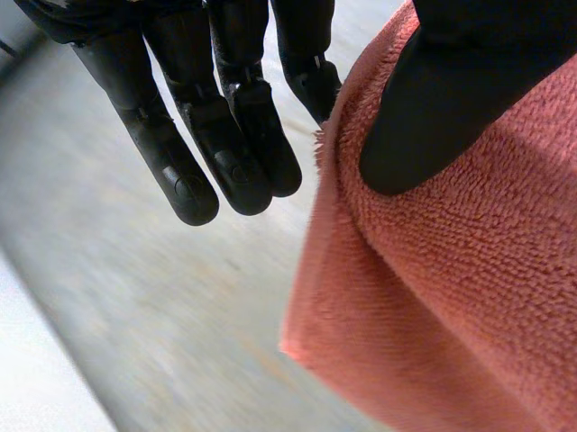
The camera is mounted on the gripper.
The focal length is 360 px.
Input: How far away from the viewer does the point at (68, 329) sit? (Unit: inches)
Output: The camera is 25.2in from the point at (68, 329).
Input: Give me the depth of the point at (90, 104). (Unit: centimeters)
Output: Looks like 89.9cm.
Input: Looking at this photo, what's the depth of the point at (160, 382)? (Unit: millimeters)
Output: I'd say 537mm.
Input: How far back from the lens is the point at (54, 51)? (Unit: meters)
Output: It's roughly 1.081m from the lens.
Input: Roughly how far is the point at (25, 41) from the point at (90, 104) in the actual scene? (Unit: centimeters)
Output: approx 45.4cm
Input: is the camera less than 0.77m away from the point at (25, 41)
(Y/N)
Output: N
